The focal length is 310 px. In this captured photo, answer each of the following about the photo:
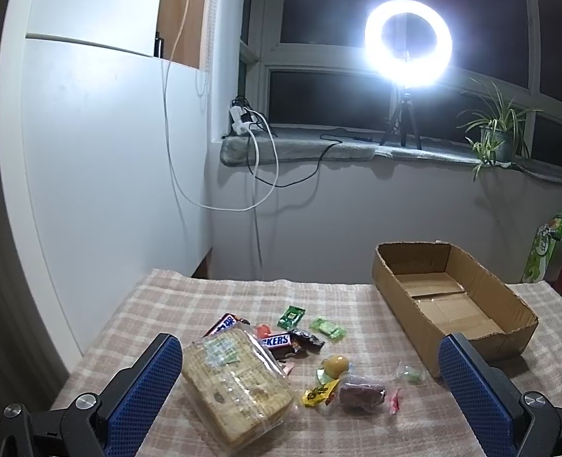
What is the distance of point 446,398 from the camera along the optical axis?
0.262 metres

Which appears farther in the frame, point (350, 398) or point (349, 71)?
point (349, 71)

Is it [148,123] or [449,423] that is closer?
[449,423]

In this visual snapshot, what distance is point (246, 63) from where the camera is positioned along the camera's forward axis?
131.2 cm

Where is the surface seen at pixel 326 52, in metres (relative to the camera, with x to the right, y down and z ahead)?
(0.204, -0.883, 1.341)

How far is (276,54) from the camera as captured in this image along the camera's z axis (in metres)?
1.365

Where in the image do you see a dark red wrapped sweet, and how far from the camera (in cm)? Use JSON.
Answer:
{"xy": [361, 394], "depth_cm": 25.4}

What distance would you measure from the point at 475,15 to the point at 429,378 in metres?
1.854

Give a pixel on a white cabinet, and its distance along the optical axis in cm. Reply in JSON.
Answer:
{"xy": [107, 139], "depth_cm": 38.3}

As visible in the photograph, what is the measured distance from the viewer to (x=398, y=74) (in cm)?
76.3

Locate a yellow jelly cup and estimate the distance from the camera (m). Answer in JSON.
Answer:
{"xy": [335, 364], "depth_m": 0.312}

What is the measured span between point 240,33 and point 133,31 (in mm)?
688

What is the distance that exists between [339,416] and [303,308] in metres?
0.192

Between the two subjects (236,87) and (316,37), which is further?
(316,37)

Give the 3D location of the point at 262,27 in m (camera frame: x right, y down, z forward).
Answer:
(-0.119, -1.004, 1.301)

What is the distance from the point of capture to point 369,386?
10.07 inches

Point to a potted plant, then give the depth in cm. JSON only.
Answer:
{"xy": [499, 129], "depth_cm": 68.7}

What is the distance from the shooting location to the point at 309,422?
0.252 meters

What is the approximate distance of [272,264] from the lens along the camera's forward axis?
3.055 feet

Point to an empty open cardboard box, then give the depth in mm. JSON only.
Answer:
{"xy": [454, 301], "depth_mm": 432}

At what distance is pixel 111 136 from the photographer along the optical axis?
39.3 centimetres

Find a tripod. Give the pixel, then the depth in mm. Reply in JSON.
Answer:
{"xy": [406, 114], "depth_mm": 813}

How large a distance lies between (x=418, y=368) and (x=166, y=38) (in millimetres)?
936
